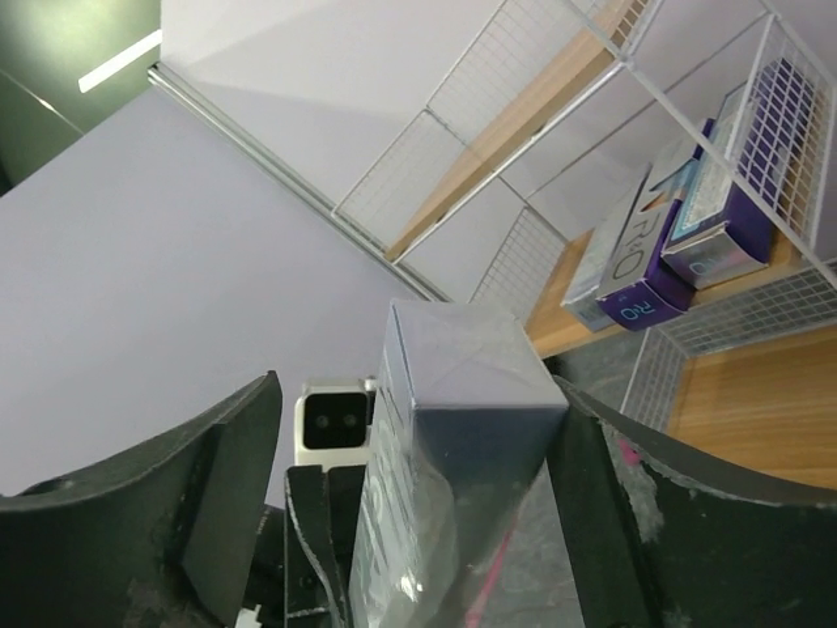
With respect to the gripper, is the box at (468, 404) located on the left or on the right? Right.
